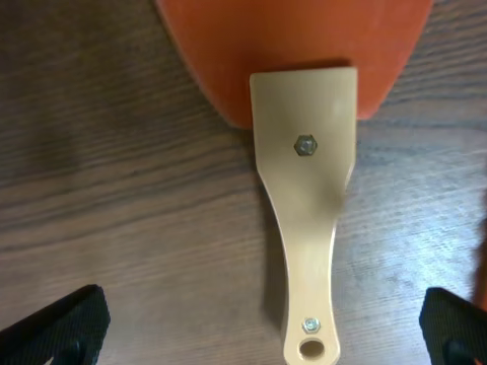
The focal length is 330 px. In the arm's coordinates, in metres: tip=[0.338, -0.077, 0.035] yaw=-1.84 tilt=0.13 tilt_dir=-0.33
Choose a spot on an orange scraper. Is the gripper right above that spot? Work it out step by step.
Orange scraper: at (296, 61)
Where the gripper would land: (260, 231)
Gap right in the picture ≈ 0.011 m
Gap up in the picture ≈ 0.067 m
Picture right, in the arm's axes = (cos(yaw), sin(yaw)) = (cos(-1.84), sin(-1.84)) = (-0.266, -0.964)
Picture up, in the arm's axes = (-sin(yaw), cos(yaw)) = (0.964, -0.266)
Move = gap right × picture right + gap up × picture up = 0.011 × (-0.266, -0.964) + 0.067 × (0.964, -0.266) = (0.062, -0.028) m
New position = tip + move = (0.338, -0.077) + (0.062, -0.028) = (0.400, -0.105) m
Distance to move = √(0.062² + (-0.028)²) = 0.068 m
Lined up (within 0.02 m)? 0.068 ≥ 0.02, so no
